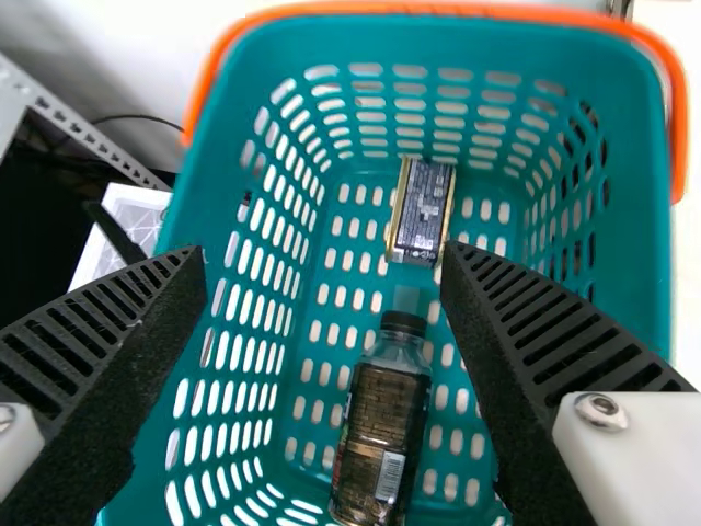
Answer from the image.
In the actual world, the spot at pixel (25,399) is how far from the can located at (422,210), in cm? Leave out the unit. 33.9
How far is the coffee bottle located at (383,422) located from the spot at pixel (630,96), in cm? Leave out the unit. 26.9
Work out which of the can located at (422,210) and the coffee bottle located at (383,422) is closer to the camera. coffee bottle
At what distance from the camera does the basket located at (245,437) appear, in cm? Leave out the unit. 35.2
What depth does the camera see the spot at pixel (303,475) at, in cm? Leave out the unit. 39.4
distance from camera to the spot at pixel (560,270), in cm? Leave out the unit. 30.4
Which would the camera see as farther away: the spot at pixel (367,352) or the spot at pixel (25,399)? spot at pixel (367,352)
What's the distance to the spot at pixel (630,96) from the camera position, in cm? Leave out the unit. 23.8
